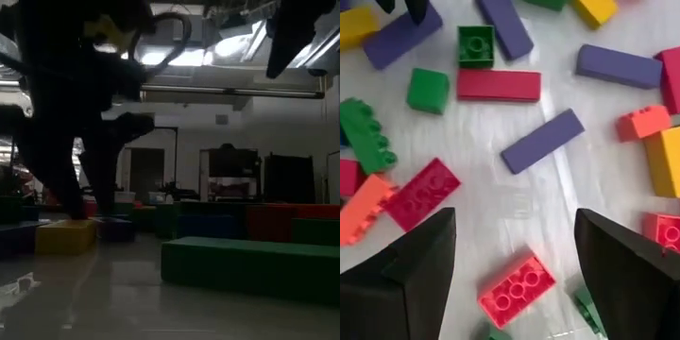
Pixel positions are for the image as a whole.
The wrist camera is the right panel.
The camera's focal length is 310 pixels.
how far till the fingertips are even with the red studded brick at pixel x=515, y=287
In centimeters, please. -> 11.6cm.
